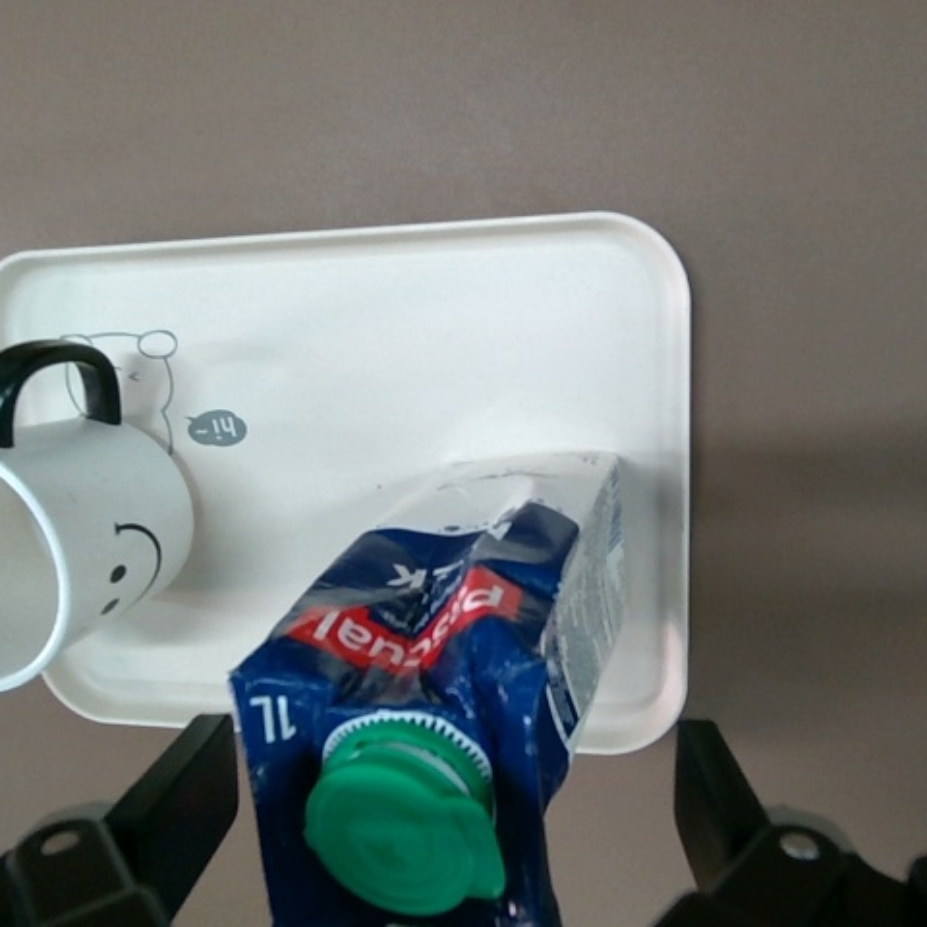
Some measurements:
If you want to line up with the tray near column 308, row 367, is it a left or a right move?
left
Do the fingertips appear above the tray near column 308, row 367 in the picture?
no
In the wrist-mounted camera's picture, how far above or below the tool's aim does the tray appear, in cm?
8.3 centimetres up
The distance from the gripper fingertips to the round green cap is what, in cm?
4.7 centimetres
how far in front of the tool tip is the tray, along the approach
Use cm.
16.2 centimetres
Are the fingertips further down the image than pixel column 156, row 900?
no
